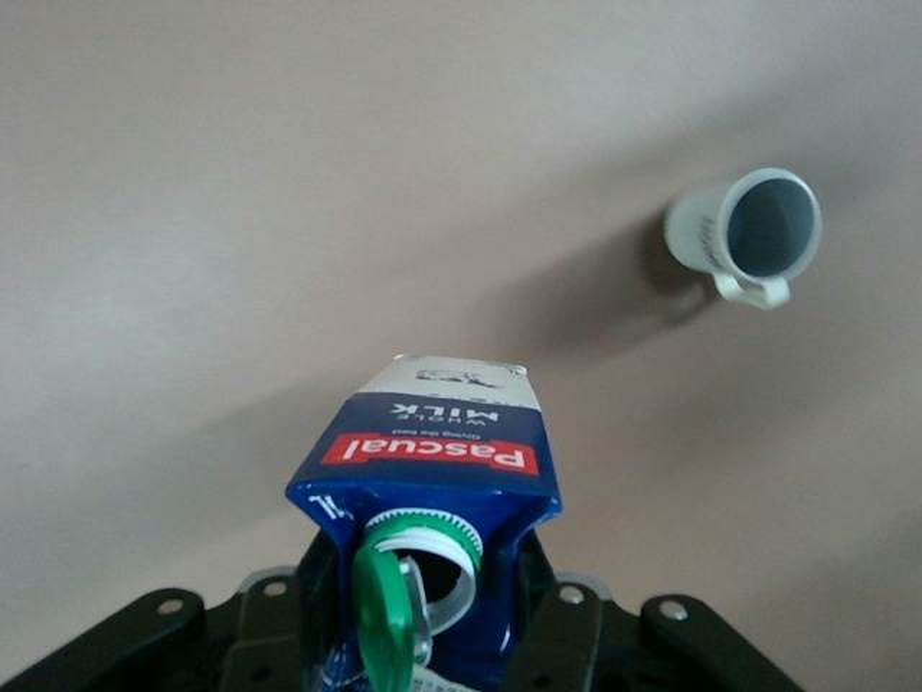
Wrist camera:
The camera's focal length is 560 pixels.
The cup: how wide?
=> approximately 10.4 centimeters
distance the cup @ (x=746, y=229) and the green round cap @ (x=382, y=604)
=> approximately 49.0 centimeters
